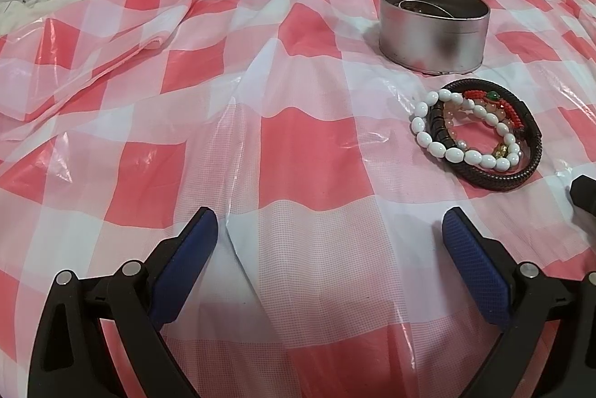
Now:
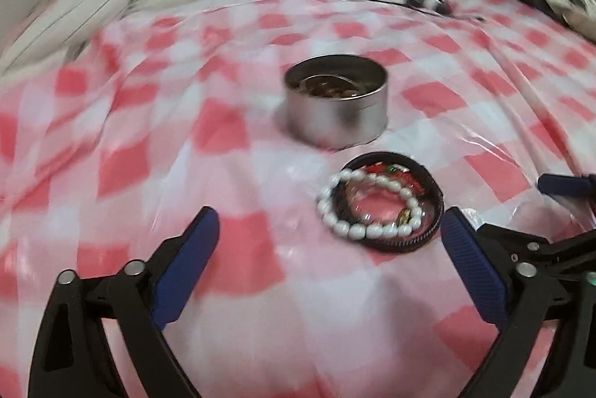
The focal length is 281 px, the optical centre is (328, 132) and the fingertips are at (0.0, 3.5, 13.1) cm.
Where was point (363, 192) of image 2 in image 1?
[458, 120]
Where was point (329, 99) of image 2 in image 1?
[429, 16]
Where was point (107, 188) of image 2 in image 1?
[172, 85]
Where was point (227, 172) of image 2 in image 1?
[315, 75]
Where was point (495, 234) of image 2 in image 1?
[589, 190]
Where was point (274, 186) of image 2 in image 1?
[365, 96]
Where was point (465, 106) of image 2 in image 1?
[558, 61]
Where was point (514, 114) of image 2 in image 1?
out of view
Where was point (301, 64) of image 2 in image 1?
out of view
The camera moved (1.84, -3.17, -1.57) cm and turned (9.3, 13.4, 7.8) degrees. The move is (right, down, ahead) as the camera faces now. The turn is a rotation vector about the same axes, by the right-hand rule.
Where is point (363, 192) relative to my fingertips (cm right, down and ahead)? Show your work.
Same point in image 1: (458, 120)
Lens distortion: too large to triangulate
Depth ≈ 19.7 cm
Right of the camera = (x - centre x) · depth / focal length = (363 - 328) · 19.7 / 281 = 2.5 cm
Down from the camera = (y - centre y) · depth / focal length = (192 - 132) · 19.7 / 281 = 4.2 cm
Offset = (right, down, depth) - fingertips = (2.5, 4.2, 19.7) - (0.0, 3.5, 13.1) = (2.5, 0.7, 6.6) cm
Would closing now pinch that exact spot? no
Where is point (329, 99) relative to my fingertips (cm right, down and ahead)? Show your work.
Same point in image 1: (429, 16)
Lens distortion: too large to triangulate
Depth ≈ 21.5 cm
Right of the camera = (x - centre x) · depth / focal length = (329 - 328) · 21.5 / 281 = 0.1 cm
Down from the camera = (y - centre y) · depth / focal length = (99 - 132) · 21.5 / 281 = -2.5 cm
Offset = (right, down, depth) - fingertips = (0.1, -2.5, 21.5) - (0.0, 3.5, 13.1) = (0.1, -6.0, 8.4) cm
Would closing now pinch that exact spot? no
